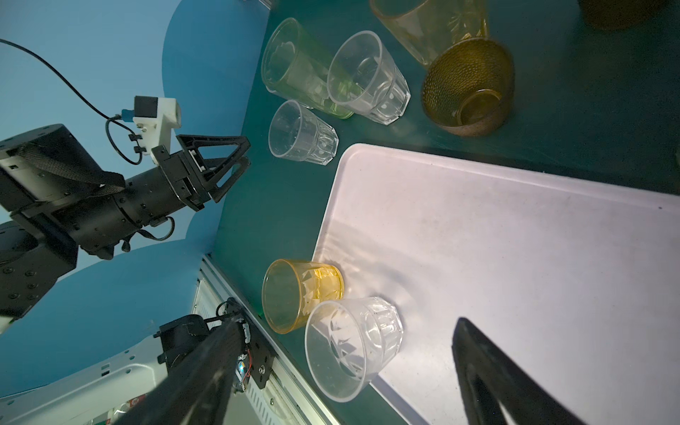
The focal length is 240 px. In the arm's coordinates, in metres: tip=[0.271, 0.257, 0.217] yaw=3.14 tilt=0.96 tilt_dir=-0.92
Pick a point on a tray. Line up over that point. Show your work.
Tray: pixel (546, 255)
Where the gripper would land: (471, 294)
Error right in the image: about 0.065 m
Error up in the image: about 0.035 m
Image right, in the arm's axes = (cos(yaw), sin(yaw)) = (cos(3.14), sin(3.14)) = (-1.000, 0.002)
Image up, in the arm's axes = (-sin(yaw), cos(yaw)) = (-0.002, -1.000)
Move = error right * image right + error up * image up = 0.065 * (-1.000, 0.002) + 0.035 * (-0.002, -1.000) = (-0.065, -0.035) m
Target = tip + move = (0.271, 0.257) + (-0.065, -0.035) = (0.206, 0.222) m
Length of the move = sqrt((-0.065)^2 + (-0.035)^2) = 0.074 m
Lined up before moving (within 0.02 m)? 0.074 >= 0.02, so no
